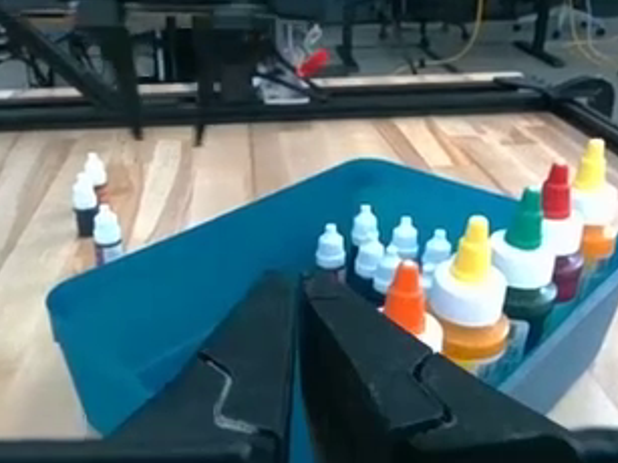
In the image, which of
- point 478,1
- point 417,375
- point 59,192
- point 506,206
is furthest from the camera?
point 478,1

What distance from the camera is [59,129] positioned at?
76.3 cm

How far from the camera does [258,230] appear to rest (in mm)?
383

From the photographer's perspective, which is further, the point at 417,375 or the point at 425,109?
the point at 425,109

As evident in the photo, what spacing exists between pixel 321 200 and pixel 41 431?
0.210 meters

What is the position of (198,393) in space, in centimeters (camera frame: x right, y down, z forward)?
(-1.1, 1.6, 6.6)

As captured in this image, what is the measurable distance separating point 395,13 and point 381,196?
3255 mm

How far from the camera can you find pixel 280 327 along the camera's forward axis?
0.274 ft

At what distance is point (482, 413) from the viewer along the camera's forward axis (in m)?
0.065

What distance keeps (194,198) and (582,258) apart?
330 mm

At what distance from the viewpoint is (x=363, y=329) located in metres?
0.084

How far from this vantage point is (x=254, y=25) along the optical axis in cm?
36.0

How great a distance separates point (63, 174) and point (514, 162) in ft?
1.423

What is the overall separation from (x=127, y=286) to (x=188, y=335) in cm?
5.3

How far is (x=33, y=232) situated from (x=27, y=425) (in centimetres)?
23.4

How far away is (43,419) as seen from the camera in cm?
30.9

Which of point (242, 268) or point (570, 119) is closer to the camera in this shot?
point (242, 268)

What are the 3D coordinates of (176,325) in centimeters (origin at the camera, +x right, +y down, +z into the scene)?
(-7.3, 5.1, 35.4)

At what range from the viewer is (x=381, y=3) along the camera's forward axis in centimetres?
347.3

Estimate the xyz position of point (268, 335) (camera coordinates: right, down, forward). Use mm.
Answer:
(-5, 13, 80)

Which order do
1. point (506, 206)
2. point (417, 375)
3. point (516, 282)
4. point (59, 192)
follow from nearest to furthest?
point (417, 375) < point (516, 282) < point (506, 206) < point (59, 192)

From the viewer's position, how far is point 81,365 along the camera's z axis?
0.932ft

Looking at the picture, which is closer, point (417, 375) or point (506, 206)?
point (417, 375)
